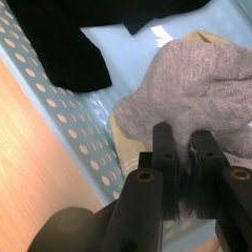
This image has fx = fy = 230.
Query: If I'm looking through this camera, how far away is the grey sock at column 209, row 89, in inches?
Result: about 4.2 inches
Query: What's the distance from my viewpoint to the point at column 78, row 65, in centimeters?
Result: about 23.7 centimeters
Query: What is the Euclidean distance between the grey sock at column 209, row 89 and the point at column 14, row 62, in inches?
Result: about 5.8 inches
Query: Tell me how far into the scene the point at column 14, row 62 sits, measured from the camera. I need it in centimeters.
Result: about 18.3 centimeters
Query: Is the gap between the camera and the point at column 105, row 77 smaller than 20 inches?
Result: yes
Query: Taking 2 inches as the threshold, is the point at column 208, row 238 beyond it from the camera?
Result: yes
